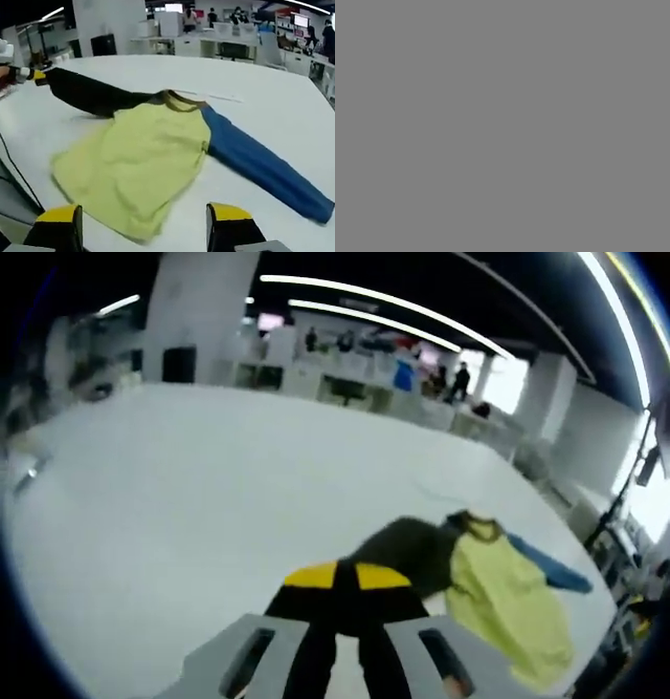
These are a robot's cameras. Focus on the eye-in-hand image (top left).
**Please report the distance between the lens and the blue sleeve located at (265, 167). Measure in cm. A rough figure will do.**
32 cm

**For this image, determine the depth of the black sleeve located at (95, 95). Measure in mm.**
487 mm

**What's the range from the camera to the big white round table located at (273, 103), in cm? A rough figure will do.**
57 cm

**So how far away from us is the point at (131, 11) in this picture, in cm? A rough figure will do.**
286 cm

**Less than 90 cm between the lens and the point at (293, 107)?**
yep

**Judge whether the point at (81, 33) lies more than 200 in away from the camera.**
nope

